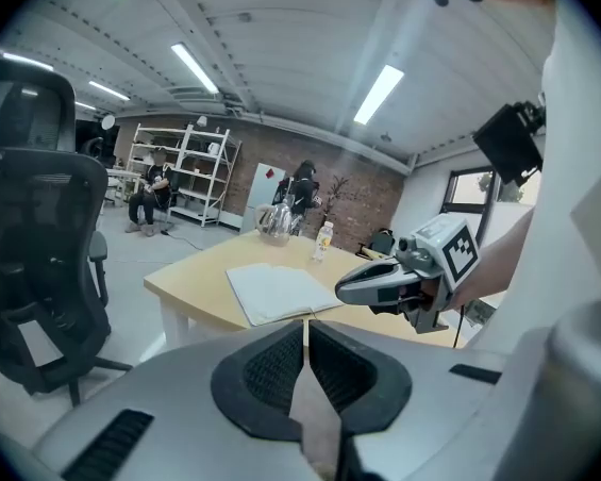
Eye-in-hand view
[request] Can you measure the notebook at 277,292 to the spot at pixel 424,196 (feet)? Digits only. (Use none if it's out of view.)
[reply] 11.2
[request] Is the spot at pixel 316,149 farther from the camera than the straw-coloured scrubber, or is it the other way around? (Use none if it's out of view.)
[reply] none
